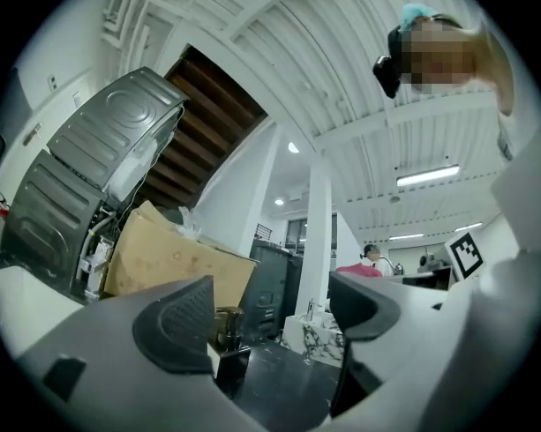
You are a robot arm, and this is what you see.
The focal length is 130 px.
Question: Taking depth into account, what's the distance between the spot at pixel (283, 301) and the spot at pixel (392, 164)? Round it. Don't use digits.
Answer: Nine feet

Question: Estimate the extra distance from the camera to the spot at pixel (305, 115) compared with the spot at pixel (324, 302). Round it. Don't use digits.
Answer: One foot

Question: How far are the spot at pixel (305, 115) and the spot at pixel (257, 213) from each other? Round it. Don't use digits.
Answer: Five feet

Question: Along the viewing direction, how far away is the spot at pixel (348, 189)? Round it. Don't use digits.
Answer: Nine feet

